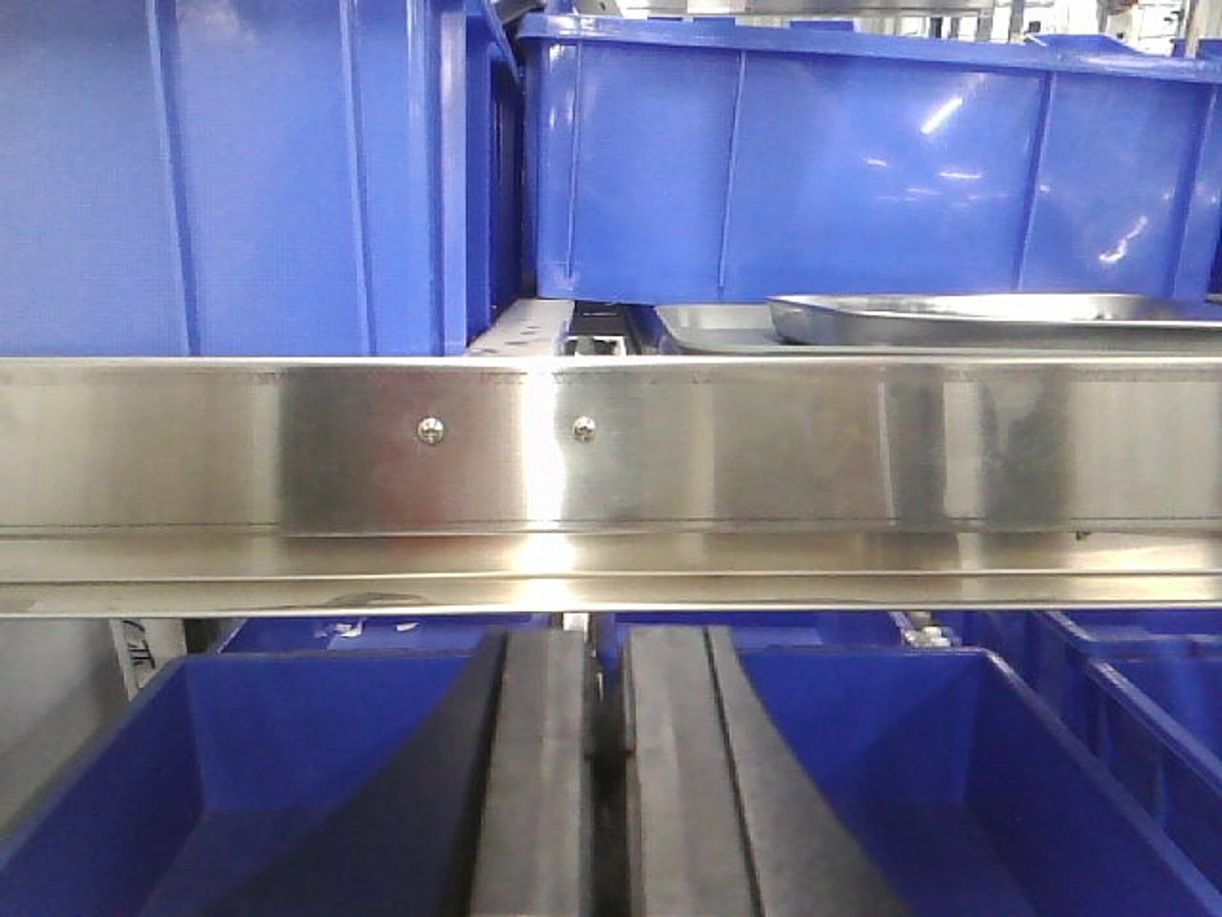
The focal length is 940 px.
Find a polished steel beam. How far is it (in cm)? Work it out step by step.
Location: (764, 449)
Edge pixels: (610, 359), (611, 605)
Apparent size = √((611 − 610)² + (605 − 359)²) = 246 px
True size ≈ 9.3 cm
Depth = focal length × true size ÷ apparent size = 940 × 9.3 ÷ 246 = 35.5 cm
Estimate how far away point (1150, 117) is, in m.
0.61
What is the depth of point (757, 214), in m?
0.59
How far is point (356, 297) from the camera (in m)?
0.37
